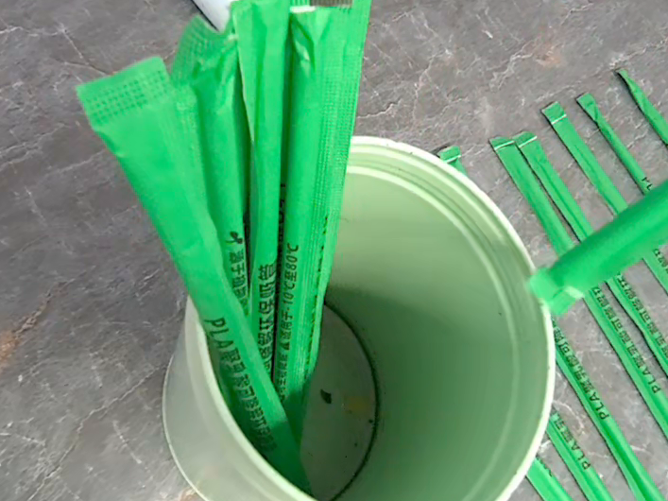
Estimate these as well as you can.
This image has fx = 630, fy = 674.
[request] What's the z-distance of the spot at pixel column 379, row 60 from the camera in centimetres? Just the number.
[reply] 40.2
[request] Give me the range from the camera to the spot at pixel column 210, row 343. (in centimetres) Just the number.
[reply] 14.3
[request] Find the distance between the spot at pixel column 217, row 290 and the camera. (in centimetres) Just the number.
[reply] 13.6
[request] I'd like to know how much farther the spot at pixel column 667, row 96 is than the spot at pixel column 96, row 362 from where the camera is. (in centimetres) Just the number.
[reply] 17.3
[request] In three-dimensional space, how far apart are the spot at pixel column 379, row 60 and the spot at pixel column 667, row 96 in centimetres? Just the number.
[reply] 22.5
